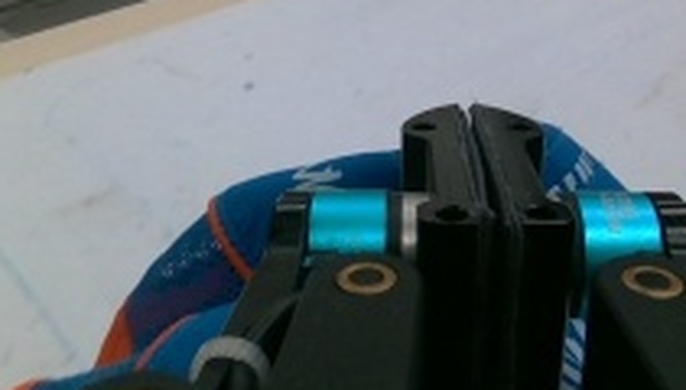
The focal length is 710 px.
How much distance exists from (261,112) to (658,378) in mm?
317

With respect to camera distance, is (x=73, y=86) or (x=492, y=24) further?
(x=492, y=24)

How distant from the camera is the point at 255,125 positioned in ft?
1.154

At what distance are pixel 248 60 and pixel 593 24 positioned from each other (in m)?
0.221

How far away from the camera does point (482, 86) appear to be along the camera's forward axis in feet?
1.244

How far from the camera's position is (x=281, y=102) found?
1.212ft

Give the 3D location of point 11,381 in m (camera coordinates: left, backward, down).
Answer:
(0.106, -0.240, 0.059)

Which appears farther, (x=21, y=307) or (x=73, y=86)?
(x=73, y=86)

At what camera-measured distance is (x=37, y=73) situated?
39.5 cm

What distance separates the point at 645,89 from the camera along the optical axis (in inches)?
14.79

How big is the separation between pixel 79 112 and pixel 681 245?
1.095ft

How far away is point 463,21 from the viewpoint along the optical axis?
441 mm

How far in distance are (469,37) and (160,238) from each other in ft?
0.762

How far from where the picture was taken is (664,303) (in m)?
0.066

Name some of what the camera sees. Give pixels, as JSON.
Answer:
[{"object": "cap", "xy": [199, 281]}]

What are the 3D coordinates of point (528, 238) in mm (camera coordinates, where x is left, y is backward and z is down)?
(-22, -82, 5)

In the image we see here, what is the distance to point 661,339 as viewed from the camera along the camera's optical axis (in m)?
0.061

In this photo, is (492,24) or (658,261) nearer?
(658,261)
